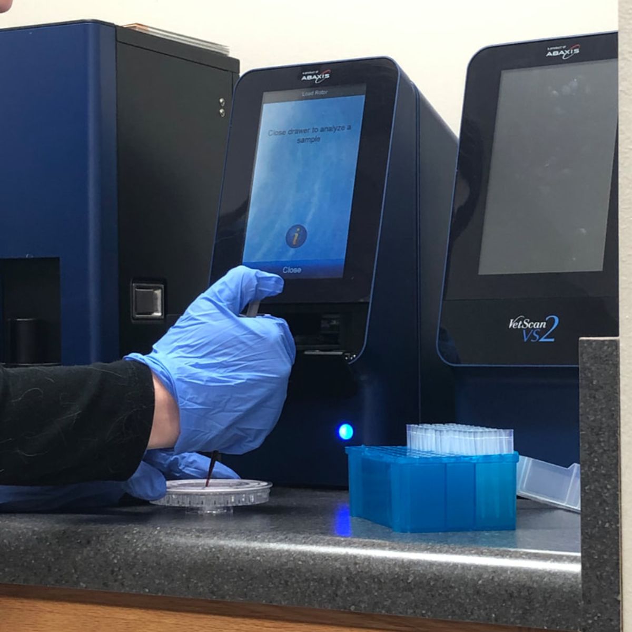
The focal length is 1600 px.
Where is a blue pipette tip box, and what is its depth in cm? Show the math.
Location: (432, 490)
Endpoints: (348, 482), (514, 497)
Span in the image = sqrt((514 - 348)^2 + (497 - 482)^2) = 167 px
True span ≈ 10.8 cm
Distance from the camera = focal length * true span / span in the image = 1600 * 10.8 / 167 = 103.5 cm
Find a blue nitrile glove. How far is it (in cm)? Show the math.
Location: (225, 365)
Endpoints: (210, 451), (242, 265)
Span in the image = sqrt((242 - 210)^2 + (451 - 265)^2) = 189 px
True span ≈ 13.2 cm
Distance from the camera = focal length * true span / span in the image = 1600 * 13.2 / 189 = 111.7 cm
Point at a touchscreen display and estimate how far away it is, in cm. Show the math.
Location: (550, 169)
Endpoints: (531, 272), (573, 63)
Span in the image = sqrt((573 - 531)^2 + (272 - 63)^2) = 213 px
True span ≈ 15.6 cm
Distance from the camera = focal length * true span / span in the image = 1600 * 15.6 / 213 = 117.2 cm
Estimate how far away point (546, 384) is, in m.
1.155
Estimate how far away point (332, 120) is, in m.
1.241
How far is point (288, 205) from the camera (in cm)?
124.2
